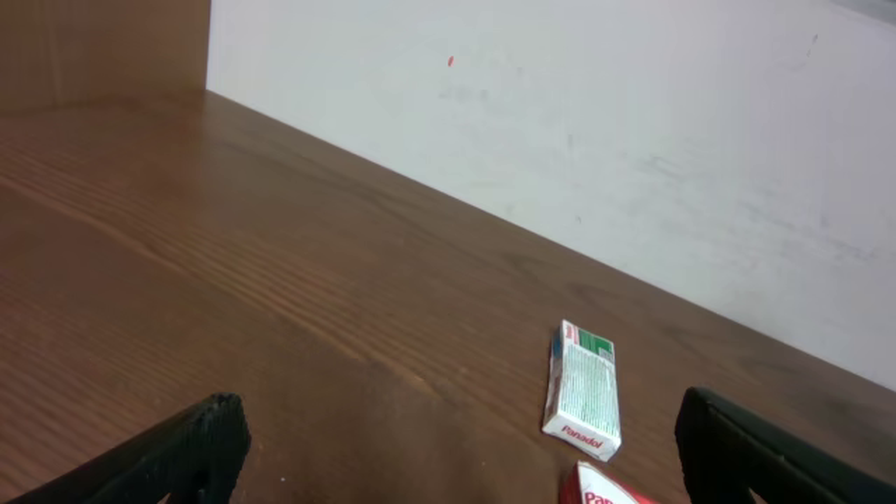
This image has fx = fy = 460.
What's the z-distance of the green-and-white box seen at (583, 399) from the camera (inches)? approximately 12.9 inches
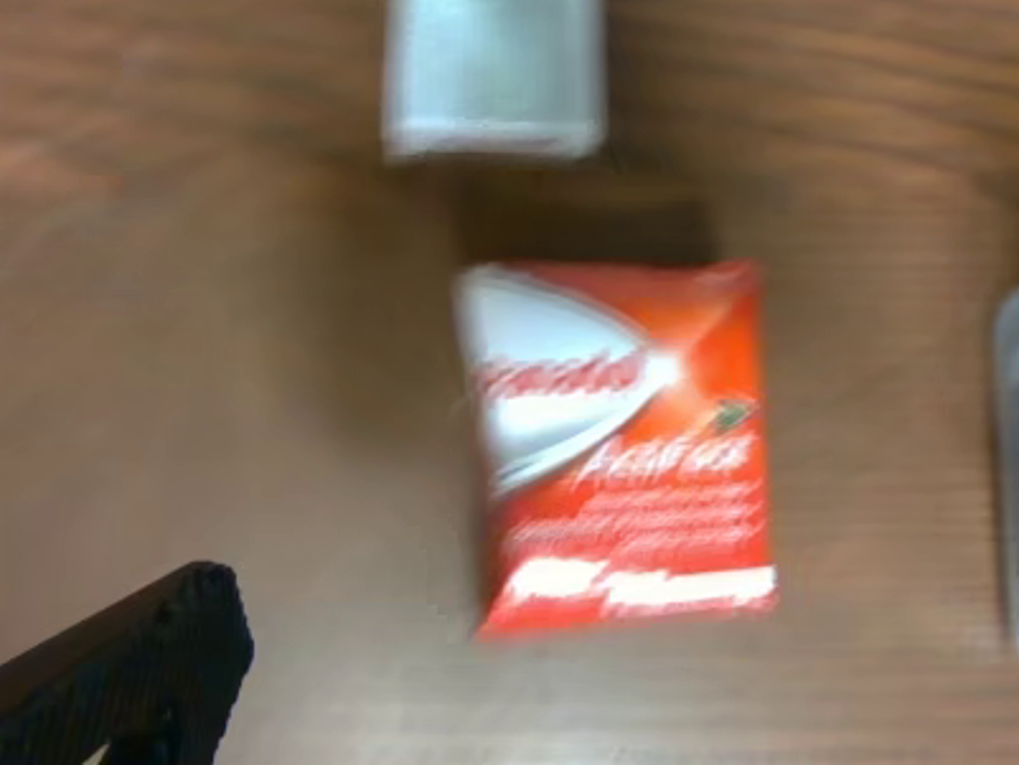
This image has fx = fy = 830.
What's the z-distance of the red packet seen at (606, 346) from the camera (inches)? approximately 7.5 inches
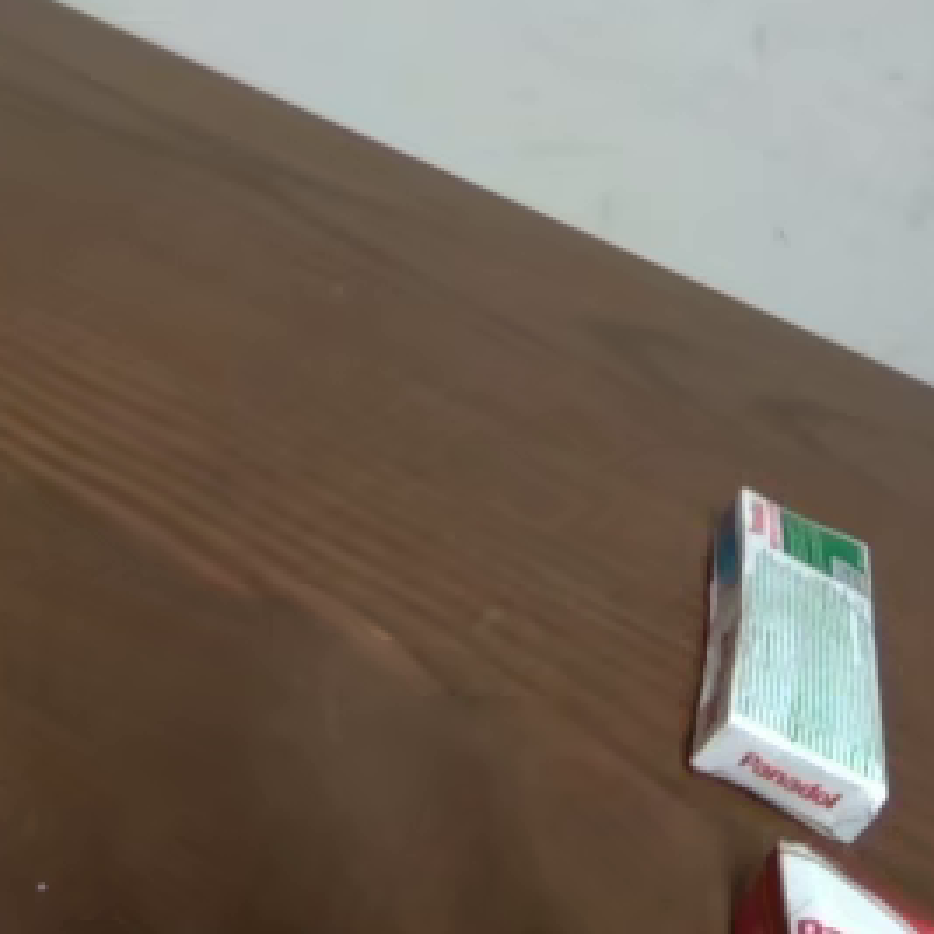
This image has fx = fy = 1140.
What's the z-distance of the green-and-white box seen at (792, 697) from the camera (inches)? approximately 12.8 inches
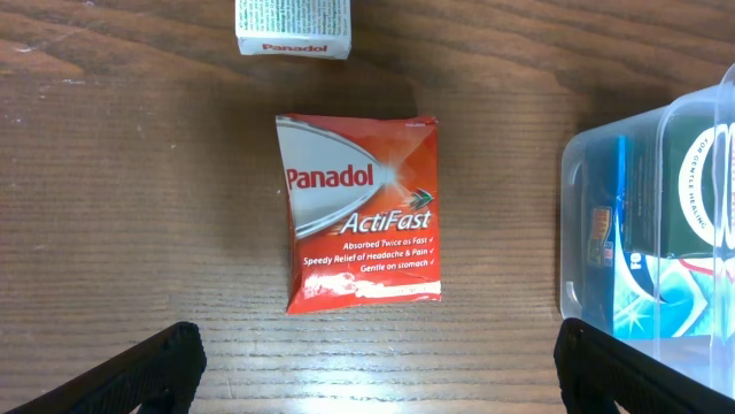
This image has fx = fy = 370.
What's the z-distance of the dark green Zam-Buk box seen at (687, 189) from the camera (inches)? approximately 6.1 inches
